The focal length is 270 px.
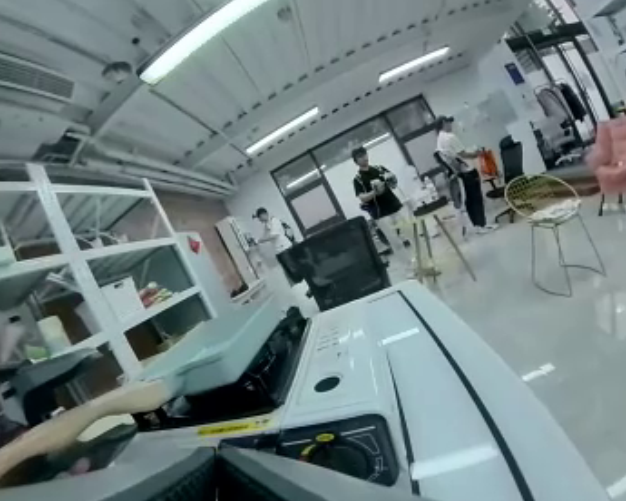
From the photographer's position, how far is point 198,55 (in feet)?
7.172

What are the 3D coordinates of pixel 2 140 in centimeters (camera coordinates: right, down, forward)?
(-192.2, -90.0, 107.0)

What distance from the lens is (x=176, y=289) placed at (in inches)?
77.50

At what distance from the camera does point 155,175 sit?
2.847m

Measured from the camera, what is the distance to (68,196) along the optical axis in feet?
3.695

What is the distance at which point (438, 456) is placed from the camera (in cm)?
19.2

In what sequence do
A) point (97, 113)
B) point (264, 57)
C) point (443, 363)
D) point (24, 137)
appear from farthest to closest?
point (264, 57) > point (97, 113) > point (24, 137) > point (443, 363)

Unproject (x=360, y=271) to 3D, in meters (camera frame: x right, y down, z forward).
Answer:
(0.267, 0.113, 1.608)

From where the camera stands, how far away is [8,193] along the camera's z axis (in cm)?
77.7

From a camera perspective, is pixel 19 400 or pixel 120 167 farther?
pixel 120 167

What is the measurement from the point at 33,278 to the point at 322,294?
1.544m

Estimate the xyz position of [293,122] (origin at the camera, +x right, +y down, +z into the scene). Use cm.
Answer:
(-21.2, -184.0, 397.0)

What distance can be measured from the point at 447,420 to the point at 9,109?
2285 mm

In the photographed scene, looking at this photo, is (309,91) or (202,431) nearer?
(202,431)

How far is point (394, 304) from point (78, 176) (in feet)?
8.896

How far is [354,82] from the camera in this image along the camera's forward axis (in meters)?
4.266

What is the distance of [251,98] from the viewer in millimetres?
3417

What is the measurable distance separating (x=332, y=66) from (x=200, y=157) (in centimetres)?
218.9

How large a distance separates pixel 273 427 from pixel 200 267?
2.141 metres

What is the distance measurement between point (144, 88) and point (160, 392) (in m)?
2.487

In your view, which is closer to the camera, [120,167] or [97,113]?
[97,113]

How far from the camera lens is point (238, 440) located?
7.17 inches

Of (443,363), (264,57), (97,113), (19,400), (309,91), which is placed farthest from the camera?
(309,91)
